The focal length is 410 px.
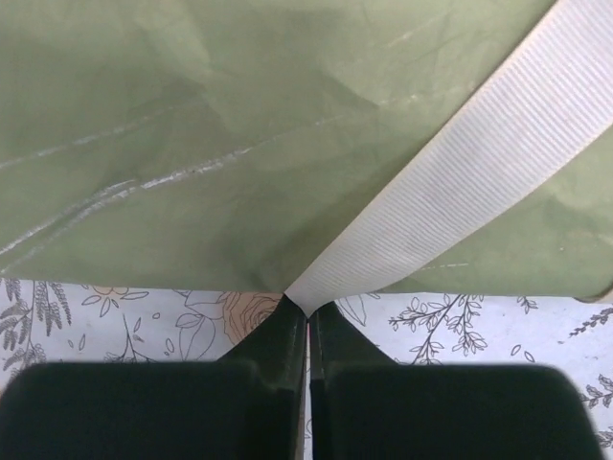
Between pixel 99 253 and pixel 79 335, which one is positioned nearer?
pixel 99 253

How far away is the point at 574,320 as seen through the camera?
0.136 meters

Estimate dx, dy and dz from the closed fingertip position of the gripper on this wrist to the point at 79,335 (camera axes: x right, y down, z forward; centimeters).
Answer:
(-10.1, 2.6, 3.2)

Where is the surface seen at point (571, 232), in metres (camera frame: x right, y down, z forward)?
(0.059, 0.001, 0.089)

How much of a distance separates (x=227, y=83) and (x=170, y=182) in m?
0.027

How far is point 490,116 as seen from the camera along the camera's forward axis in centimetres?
7.7

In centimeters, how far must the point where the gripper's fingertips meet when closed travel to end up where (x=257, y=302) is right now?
2.4

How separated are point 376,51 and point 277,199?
0.037 meters

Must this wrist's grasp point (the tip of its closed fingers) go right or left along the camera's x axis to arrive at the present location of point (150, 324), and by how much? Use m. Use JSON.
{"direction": "left", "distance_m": 0.066}

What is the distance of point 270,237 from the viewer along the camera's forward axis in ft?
0.323

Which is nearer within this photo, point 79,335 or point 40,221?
point 40,221

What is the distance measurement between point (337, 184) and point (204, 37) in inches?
1.52

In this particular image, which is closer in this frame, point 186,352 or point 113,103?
point 113,103

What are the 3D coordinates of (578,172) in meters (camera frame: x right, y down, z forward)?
(0.055, -0.012, 0.081)

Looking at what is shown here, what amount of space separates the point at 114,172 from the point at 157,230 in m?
0.017

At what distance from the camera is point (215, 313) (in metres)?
0.164

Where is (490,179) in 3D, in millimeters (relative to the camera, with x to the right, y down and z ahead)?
(38, -10, 83)

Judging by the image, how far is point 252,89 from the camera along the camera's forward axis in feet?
0.272

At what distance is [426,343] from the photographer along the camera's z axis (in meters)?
0.150

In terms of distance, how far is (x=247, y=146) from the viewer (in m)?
0.088

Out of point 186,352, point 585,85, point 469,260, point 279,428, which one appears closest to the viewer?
point 279,428

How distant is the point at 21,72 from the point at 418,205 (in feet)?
0.284

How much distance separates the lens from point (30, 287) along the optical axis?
17.9 centimetres

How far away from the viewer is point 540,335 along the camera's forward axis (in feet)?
0.460

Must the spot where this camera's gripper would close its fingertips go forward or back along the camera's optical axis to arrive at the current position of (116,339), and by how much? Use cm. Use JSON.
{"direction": "forward", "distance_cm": 2.8}

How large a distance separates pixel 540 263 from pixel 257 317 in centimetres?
10.3

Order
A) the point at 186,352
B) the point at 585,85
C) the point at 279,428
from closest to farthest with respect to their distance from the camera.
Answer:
1. the point at 279,428
2. the point at 585,85
3. the point at 186,352
